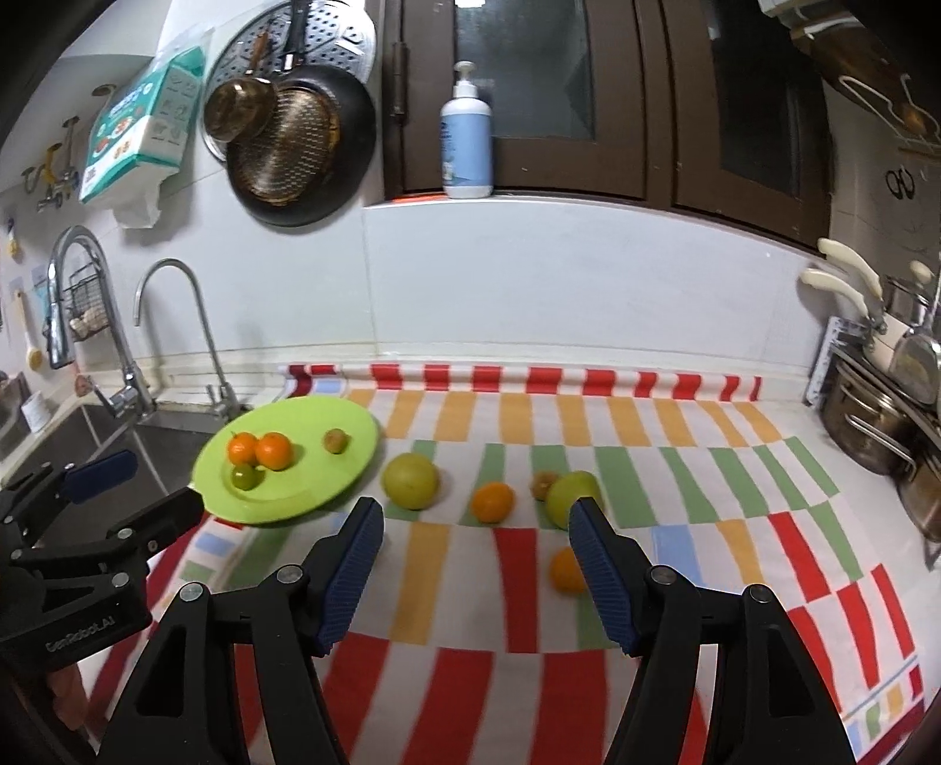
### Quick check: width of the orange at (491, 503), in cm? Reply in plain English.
The orange at (491, 503) measures 3.7 cm across.

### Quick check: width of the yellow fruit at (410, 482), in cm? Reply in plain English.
The yellow fruit at (410, 482) measures 4.8 cm across.

